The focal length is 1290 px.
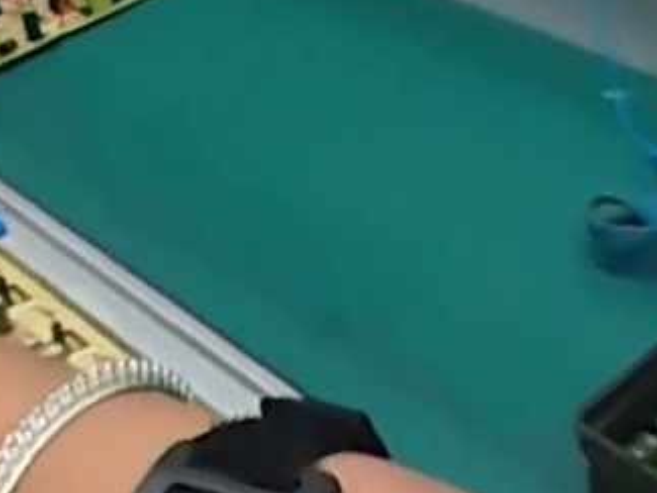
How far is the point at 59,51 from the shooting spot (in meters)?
0.544

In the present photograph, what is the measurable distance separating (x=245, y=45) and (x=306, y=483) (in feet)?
1.102

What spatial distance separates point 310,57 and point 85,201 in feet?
0.346

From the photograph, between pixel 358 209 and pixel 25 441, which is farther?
pixel 358 209

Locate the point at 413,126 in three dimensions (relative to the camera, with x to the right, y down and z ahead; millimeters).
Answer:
(34, -47, 507)

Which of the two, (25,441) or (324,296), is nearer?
(25,441)

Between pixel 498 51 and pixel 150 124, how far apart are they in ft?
0.447

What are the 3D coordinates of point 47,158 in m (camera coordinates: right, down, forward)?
(-0.104, -0.033, 0.481)

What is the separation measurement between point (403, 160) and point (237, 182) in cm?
6.5

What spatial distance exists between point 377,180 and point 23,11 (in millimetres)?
182

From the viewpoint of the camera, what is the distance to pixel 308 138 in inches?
19.62

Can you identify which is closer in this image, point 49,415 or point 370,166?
point 49,415

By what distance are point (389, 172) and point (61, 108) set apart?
0.129 m

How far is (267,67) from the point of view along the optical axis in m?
0.514

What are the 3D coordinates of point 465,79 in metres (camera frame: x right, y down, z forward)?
(0.054, -0.065, 0.503)

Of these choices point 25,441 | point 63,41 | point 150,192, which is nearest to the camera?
point 25,441

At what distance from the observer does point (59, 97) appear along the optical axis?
50.9 centimetres

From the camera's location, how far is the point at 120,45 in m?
0.535

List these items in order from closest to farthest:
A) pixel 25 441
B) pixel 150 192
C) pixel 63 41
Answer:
pixel 25 441
pixel 150 192
pixel 63 41

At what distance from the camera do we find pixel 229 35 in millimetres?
525

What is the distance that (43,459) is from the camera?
0.236 meters

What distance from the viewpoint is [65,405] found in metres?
0.241

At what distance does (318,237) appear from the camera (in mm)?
504
